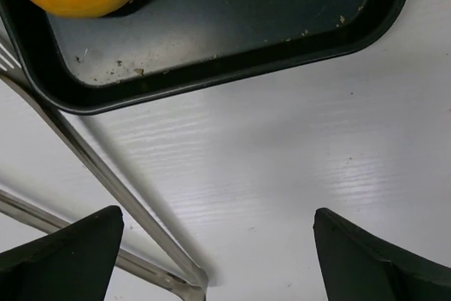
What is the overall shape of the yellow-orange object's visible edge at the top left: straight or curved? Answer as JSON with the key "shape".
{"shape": "curved"}
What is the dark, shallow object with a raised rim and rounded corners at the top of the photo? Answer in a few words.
a baking tray
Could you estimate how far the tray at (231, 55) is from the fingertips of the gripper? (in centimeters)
12.1 centimetres.
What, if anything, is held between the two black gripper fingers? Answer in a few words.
nothing
